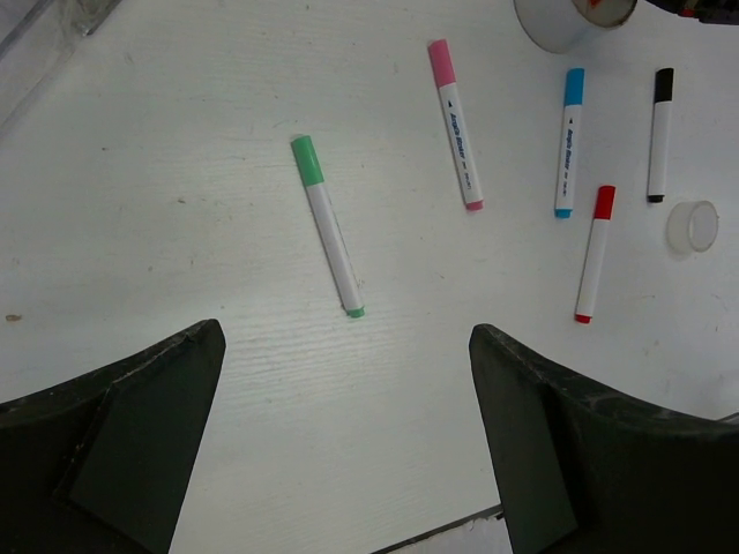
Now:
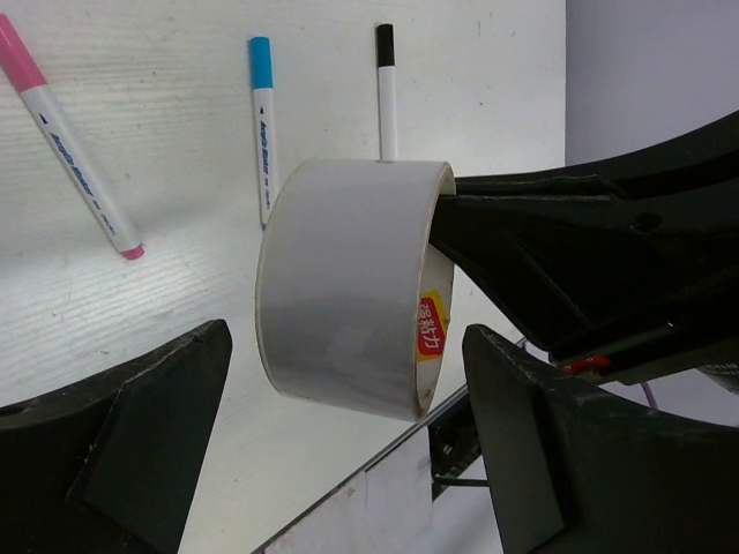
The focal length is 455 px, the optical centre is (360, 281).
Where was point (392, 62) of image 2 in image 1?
[669, 98]
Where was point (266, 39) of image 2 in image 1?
[581, 70]
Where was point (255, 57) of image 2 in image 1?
[571, 82]
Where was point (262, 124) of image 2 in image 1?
[570, 131]
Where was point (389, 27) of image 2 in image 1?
[670, 70]
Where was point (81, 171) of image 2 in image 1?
[461, 141]
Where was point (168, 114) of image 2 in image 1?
[511, 115]
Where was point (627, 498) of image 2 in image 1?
on the gripper
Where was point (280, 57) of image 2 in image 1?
[585, 86]
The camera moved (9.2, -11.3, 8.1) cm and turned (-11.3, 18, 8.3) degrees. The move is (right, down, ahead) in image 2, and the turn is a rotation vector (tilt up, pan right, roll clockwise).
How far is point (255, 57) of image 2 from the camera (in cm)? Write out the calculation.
In image 1: (571, 82)
Lens distortion: small
Corrected for the turn = (571, 82) rotated by (11.3, -18, -8.3) degrees = (392, -34)
Disparity in x = 392 − 255 = 137 px
Pixels from centre = 392 − 360 = 32 px
Depth = (focal length × move right − pixels from centre × move ahead) ÷ disparity = (455 × 9.2 − 32 × 8.1) ÷ 137 = (4186 − 259.2) ÷ 137 = 3926.8 ÷ 137 = 28.7 cm
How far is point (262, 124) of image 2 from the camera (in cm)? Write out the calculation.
In image 1: (570, 131)
Lens distortion: small
Corrected for the turn = (570, 131) rotated by (11.3, -18, -8.3) degrees = (396, 21)
Disparity in x = 396 − 262 = 134 px
Pixels from centre = 396 − 360 = 36 px
Depth = (focal length × move right − pixels from centre × move ahead) ÷ disparity = (455 × 9.2 − 36 × 8.1) ÷ 134 = (4186 − 291.6) ÷ 134 = 3894.4 ÷ 134 = 29.1 cm
